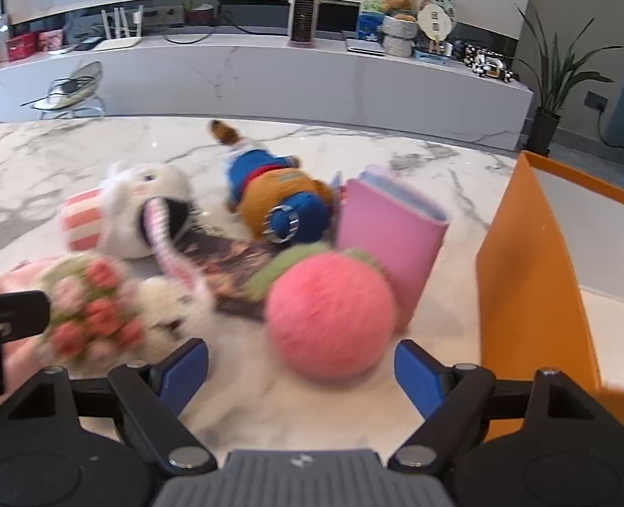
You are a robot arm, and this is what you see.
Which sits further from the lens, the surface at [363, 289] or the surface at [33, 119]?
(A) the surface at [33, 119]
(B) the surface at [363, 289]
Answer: (A)
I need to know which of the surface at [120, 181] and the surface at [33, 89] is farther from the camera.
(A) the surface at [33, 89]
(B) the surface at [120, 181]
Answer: (A)
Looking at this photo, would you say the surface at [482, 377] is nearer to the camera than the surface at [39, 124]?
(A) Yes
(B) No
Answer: (A)
